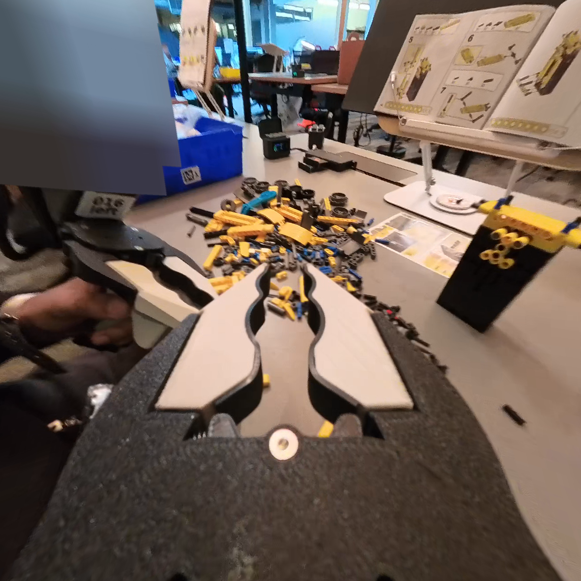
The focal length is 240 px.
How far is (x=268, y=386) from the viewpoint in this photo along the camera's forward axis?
22.1 centimetres

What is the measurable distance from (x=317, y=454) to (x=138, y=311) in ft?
0.572

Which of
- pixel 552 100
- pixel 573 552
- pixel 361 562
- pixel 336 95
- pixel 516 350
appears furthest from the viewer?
pixel 336 95

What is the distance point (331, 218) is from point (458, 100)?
9.28 inches

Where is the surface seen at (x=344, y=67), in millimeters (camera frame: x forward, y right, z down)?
(1974, 438, -1808)

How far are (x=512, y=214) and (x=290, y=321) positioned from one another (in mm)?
223

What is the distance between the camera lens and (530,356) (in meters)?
0.242

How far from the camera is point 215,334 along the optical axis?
3.37 inches

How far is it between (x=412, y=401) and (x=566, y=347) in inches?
12.28

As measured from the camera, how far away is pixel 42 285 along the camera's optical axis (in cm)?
127.3

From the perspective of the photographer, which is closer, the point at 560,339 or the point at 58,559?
the point at 58,559

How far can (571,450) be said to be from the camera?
183mm

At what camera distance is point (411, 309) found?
0.945ft

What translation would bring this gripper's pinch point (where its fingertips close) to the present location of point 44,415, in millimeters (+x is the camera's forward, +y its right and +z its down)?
(60, -215, 124)

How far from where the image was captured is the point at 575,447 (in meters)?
0.184

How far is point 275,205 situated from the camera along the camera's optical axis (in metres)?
0.457

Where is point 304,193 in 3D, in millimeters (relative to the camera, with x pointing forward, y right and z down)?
(497, 28, -198)

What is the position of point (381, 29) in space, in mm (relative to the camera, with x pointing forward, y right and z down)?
(421, 158, -452)

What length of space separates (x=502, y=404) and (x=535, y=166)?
3941 mm

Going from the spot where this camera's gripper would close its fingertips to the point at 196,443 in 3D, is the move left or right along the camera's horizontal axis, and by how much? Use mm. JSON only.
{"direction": "left", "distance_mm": 20}

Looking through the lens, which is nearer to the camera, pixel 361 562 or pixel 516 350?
pixel 361 562

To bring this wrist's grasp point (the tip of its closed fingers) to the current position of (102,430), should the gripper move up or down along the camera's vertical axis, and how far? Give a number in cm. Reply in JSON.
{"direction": "down", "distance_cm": 4.8}

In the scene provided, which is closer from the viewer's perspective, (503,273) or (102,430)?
(102,430)

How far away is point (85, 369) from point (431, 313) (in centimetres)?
38.8

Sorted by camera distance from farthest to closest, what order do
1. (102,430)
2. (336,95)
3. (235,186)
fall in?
1. (336,95)
2. (235,186)
3. (102,430)

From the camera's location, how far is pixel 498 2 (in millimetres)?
310

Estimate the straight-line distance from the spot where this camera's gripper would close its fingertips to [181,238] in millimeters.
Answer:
314
